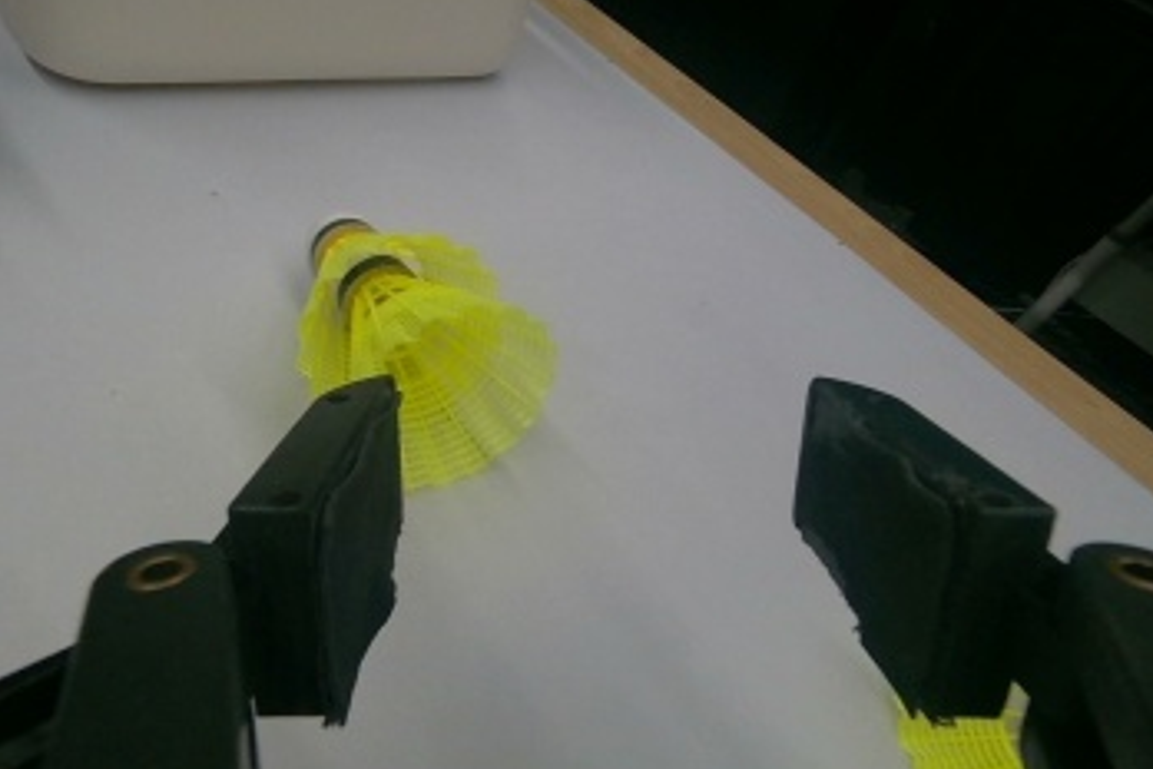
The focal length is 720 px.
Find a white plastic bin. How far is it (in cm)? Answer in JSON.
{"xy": [104, 31], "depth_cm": 28.4}
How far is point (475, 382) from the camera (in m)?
0.230
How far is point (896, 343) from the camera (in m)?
0.350
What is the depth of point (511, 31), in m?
0.386
